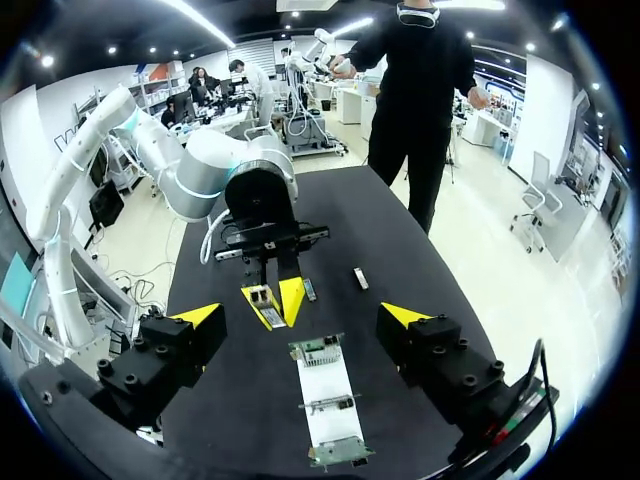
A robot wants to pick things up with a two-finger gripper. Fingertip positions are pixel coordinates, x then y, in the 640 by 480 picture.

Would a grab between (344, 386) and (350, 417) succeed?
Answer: Yes

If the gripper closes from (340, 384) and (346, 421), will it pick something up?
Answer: Yes

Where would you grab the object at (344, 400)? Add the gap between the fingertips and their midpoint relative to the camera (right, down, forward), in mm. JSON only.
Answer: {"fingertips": [[339, 390], [346, 415]], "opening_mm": 34, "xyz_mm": [40, 194, 182]}

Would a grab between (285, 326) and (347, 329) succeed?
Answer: No

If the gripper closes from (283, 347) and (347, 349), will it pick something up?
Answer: Yes

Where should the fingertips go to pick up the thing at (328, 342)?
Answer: [[285, 347], [345, 345]]

